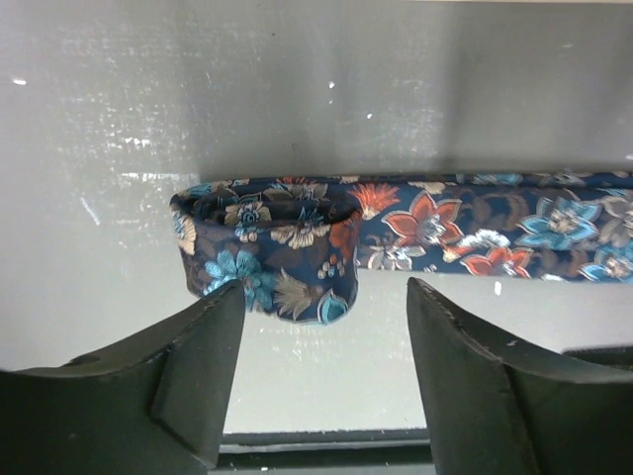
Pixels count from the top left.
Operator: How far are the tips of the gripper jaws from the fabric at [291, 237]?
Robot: 1 in
